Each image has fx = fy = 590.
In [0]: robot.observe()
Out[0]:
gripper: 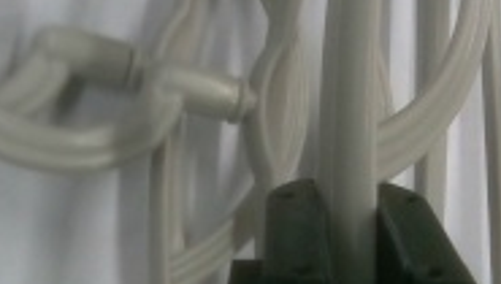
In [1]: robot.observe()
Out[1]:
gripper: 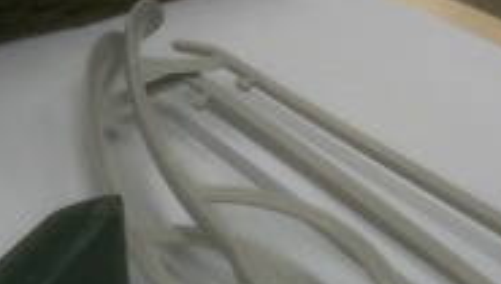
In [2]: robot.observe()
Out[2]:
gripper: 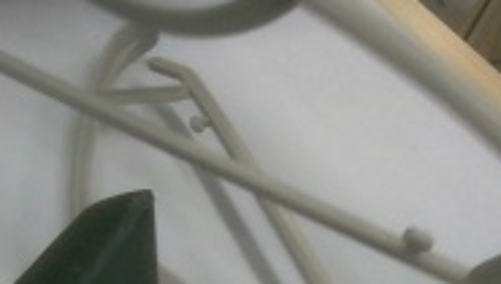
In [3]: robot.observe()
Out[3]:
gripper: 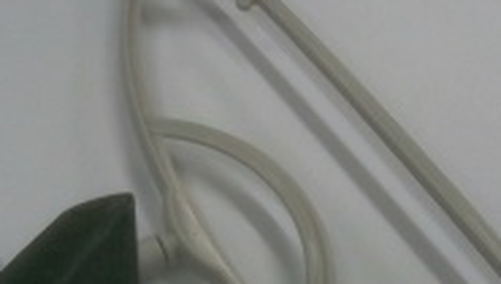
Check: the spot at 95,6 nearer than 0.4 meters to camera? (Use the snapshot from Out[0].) Yep
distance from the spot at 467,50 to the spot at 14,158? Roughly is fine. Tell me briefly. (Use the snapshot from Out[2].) A string stretched from the spot at 467,50 to the spot at 14,158 would measure 0.43 meters.
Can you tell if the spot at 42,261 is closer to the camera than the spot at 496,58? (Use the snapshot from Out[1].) Yep
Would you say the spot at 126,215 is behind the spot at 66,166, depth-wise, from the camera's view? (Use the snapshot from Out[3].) Nope
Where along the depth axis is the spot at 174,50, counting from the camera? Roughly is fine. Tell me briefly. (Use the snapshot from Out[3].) The spot at 174,50 sits 0.30 meters from the camera.
